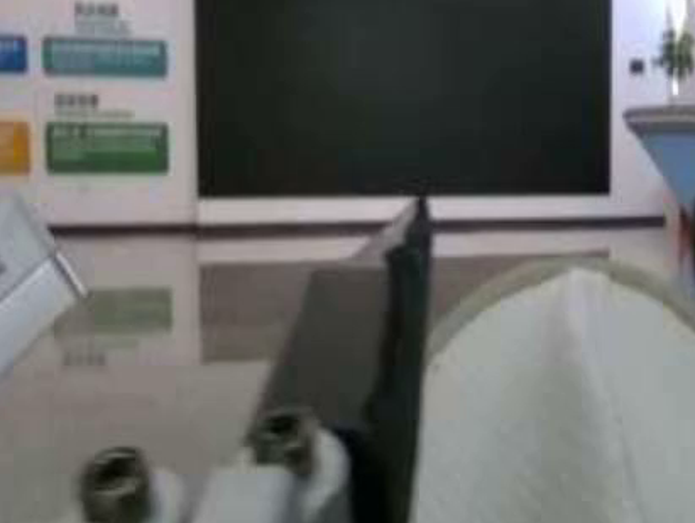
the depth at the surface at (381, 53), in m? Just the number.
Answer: 6.01
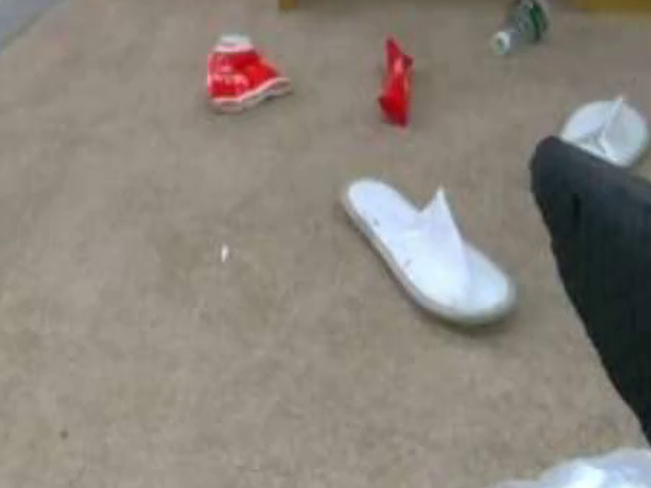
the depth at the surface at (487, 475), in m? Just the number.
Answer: 0.61
